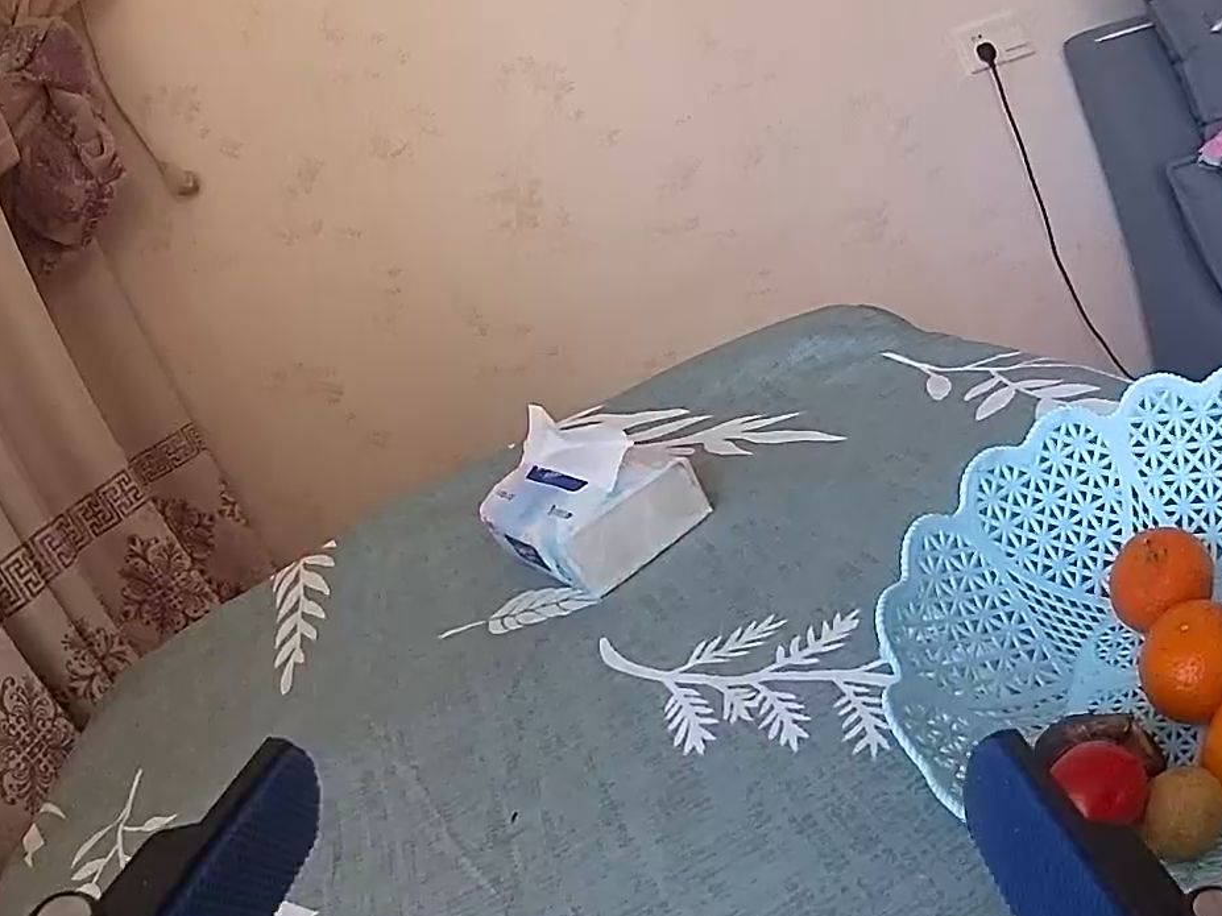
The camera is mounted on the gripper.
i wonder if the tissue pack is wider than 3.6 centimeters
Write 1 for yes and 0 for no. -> 1
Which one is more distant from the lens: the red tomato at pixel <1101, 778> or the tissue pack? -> the tissue pack
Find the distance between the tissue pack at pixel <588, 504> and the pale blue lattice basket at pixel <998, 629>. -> 23.9 centimeters
